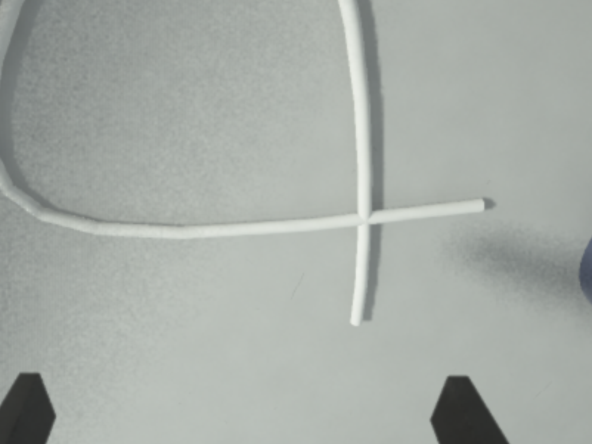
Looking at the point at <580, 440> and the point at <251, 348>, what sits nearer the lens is the point at <251, 348>.
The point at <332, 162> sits 8 inches from the camera.
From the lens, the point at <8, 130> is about 7 inches away.
